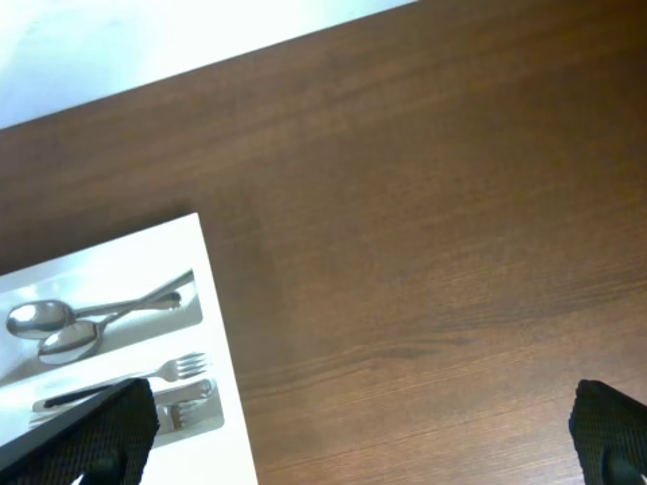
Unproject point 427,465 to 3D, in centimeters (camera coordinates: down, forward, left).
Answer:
(21.9, 42.0, -10.3)

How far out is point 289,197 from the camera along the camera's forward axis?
515mm

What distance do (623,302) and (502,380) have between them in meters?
0.149

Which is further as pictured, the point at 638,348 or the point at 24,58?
the point at 24,58

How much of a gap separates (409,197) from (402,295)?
0.112 meters

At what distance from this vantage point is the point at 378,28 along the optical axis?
552 millimetres

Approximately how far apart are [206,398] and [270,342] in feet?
0.283

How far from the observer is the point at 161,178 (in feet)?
1.807

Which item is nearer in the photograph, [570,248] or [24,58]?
[570,248]

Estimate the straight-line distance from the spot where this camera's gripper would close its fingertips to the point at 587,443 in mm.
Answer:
48

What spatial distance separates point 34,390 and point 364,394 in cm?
34.0

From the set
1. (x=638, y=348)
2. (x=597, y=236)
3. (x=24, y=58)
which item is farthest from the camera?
(x=24, y=58)

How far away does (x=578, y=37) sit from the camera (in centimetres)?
50.2

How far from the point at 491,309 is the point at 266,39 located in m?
0.428

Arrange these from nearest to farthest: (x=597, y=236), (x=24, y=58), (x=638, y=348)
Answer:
(x=638, y=348), (x=597, y=236), (x=24, y=58)

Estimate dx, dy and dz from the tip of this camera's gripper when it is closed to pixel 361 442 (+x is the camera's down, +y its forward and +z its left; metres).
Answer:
(0.166, 0.342, -0.032)

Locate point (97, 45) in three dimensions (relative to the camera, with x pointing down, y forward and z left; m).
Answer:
(-0.226, 0.517, 0.257)

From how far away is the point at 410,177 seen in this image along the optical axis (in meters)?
0.495

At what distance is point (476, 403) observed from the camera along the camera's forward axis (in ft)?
1.397

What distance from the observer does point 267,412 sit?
1.509ft

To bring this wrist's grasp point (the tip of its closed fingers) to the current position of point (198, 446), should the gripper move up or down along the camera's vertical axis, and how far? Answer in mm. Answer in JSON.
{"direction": "down", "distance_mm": 157}

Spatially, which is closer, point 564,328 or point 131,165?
point 564,328

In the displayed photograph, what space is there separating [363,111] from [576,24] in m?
0.283

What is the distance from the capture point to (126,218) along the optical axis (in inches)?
21.47

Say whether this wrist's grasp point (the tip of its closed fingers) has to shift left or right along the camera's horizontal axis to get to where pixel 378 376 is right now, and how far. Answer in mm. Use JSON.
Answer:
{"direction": "right", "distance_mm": 50}

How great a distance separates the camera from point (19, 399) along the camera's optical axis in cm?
47.5

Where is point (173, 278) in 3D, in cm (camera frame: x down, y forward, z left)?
(4.0, 50.9, 16.8)
